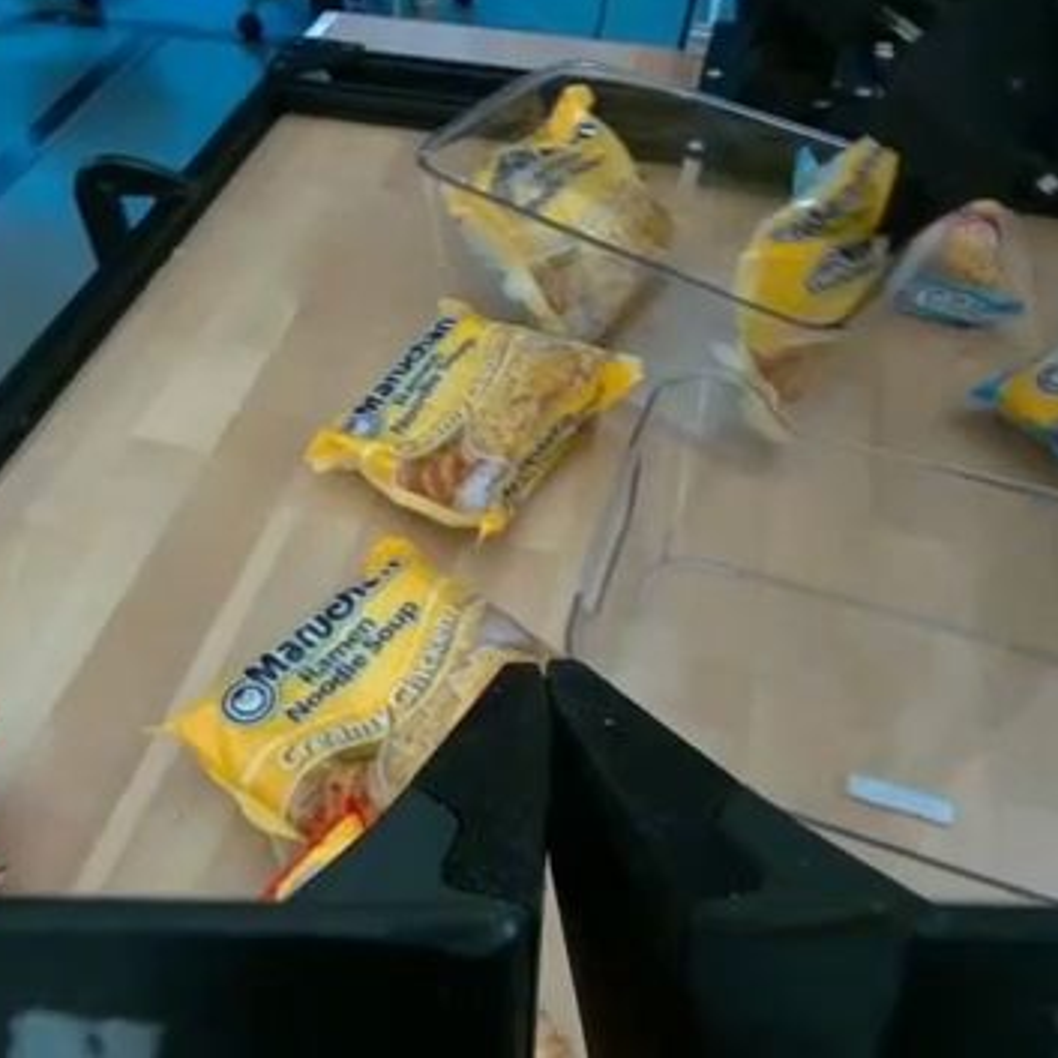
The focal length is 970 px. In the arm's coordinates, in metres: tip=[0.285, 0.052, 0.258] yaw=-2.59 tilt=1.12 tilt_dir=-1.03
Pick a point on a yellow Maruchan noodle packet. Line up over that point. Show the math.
Yellow Maruchan noodle packet: pixel (454, 439)
Spot straight below the gripper: below the image
Error right in the image ~ -0.005 m
Error up in the image ~ 0.286 m
Image right, in the arm's axes = (cos(yaw), sin(yaw)) = (cos(-2.59), sin(-2.59)) = (-0.852, -0.524)
Image up, in the arm's axes = (-sin(yaw), cos(yaw)) = (0.524, -0.852)
Move = error right * image right + error up * image up = -0.005 * (-0.852, -0.524) + 0.286 * (0.524, -0.852) = (0.154, -0.241) m
New position = tip + move = (0.285, 0.052) + (0.154, -0.241) = (0.439, -0.189) m
Length of the move = sqrt(0.154**2 + (-0.241)**2) = 0.286 m
Already lined up (within 0.02 m)? 0.286 >= 0.02, so no
